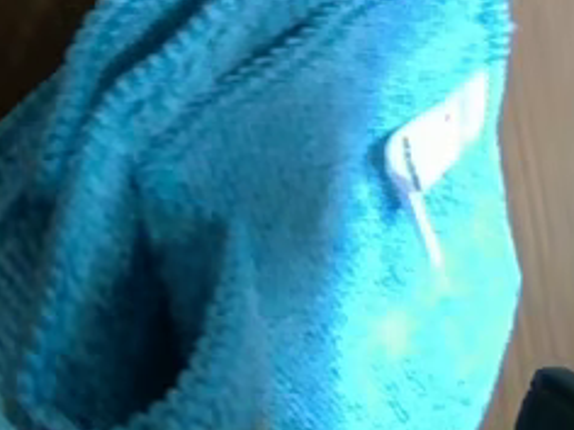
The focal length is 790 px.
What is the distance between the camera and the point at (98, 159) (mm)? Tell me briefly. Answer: It's 99 millimetres away.
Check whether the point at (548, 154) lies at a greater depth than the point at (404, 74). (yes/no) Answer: Yes
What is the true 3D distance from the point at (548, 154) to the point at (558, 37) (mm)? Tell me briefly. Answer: Roughly 47 millimetres.
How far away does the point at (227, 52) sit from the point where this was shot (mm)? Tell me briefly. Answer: Its depth is about 114 millimetres.
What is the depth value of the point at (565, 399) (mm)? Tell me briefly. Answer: I'd estimate 88 millimetres.
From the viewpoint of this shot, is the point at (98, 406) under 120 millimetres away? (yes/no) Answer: Yes
